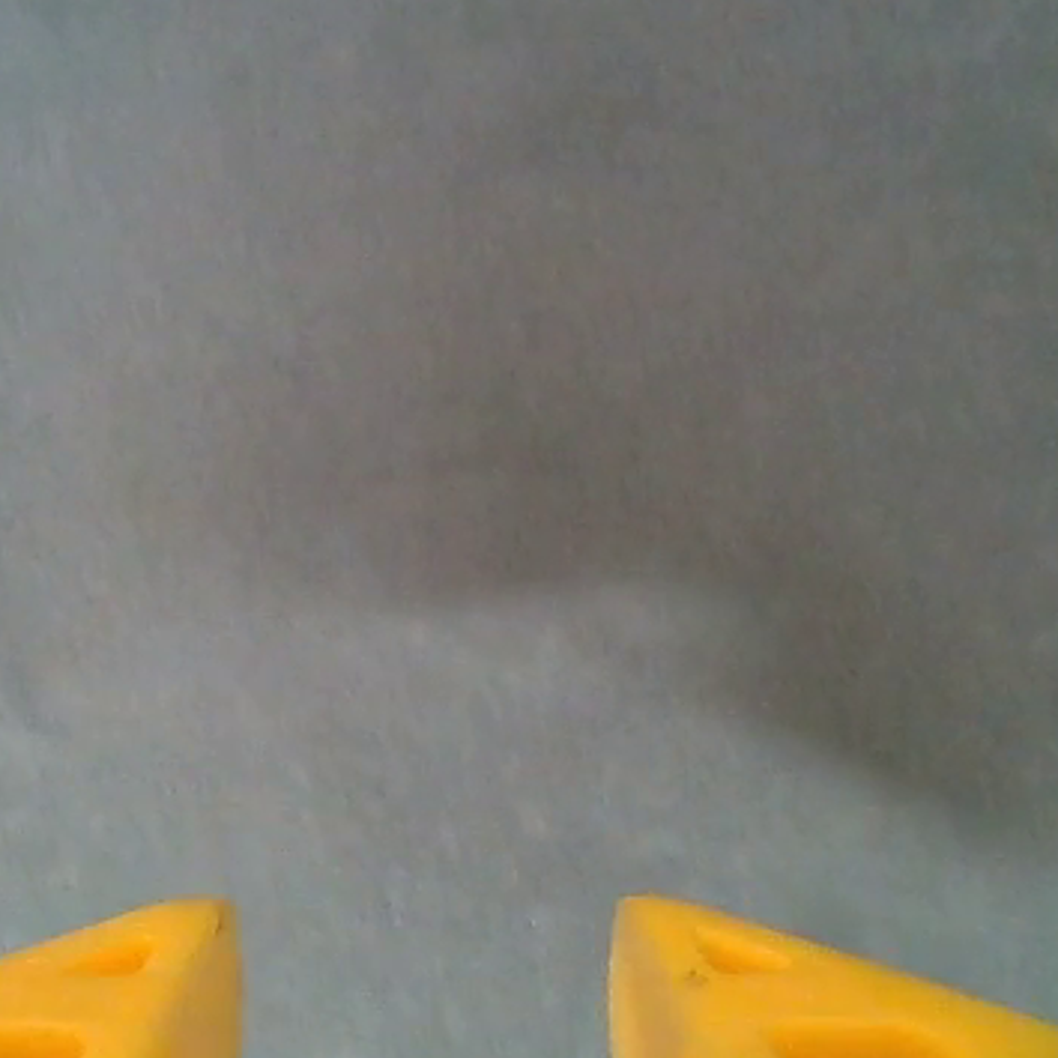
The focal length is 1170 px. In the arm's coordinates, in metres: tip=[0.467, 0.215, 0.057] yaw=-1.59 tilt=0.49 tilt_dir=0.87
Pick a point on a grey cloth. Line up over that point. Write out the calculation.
Grey cloth: pixel (425, 381)
Going straight down, the gripper lands at: (551, 795)
Offset right in the image ≈ -0.014 m
Offset up in the image ≈ 0.044 m
Image right, in the arm's axes = (cos(yaw), sin(yaw)) = (cos(-1.59), sin(-1.59)) = (-0.019, -1.000)
Image up, in the arm's axes = (-sin(yaw), cos(yaw)) = (1.000, -0.019)
Move = offset right · image right + offset up · image up = -0.014 · (-0.019, -1.000) + 0.044 · (1.000, -0.019) = (0.044, 0.013) m
Goal = tip + move = (0.467, 0.215) + (0.044, 0.013) = (0.511, 0.228) m
Length of the move = √(0.044² + 0.013²) = 0.046 m
Lined up to begin with (within 0.02 m)? 0.046 ≥ 0.02, so no
